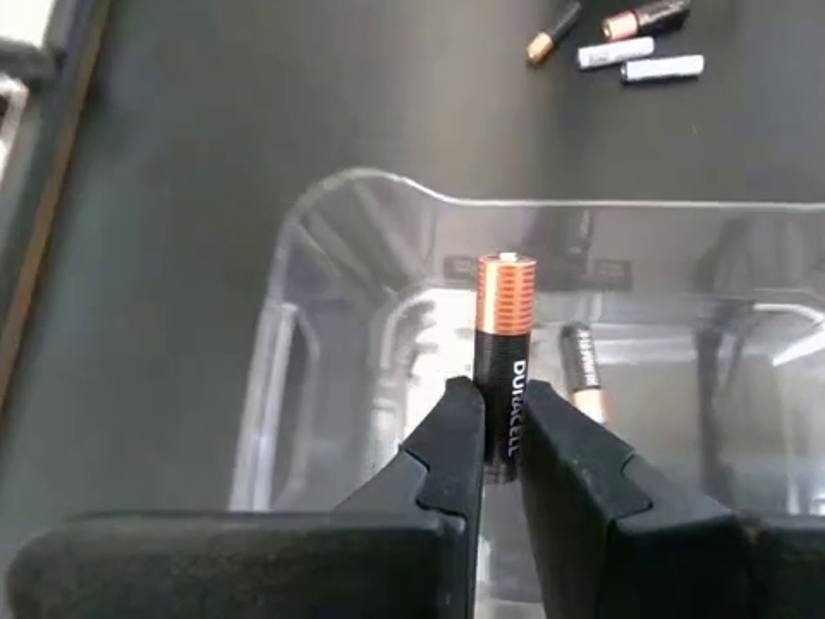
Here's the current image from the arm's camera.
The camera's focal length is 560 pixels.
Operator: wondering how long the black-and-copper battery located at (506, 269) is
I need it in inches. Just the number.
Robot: 1.7
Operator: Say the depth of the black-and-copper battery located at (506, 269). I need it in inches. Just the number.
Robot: 4.0
